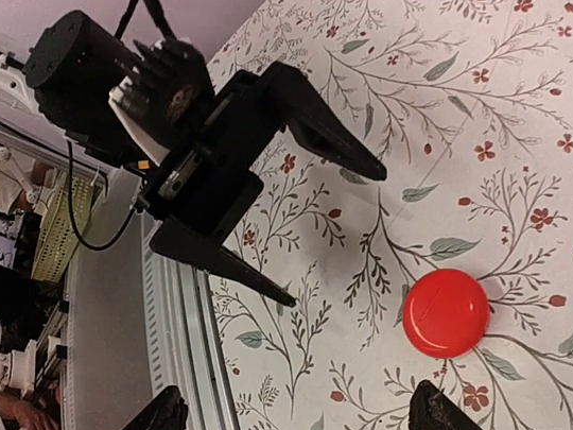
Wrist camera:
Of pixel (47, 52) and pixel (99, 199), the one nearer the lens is pixel (47, 52).
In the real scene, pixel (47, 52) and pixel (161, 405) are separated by 212 millimeters, point to point.
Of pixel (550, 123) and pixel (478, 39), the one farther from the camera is pixel (478, 39).
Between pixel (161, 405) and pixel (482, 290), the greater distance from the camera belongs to pixel (482, 290).
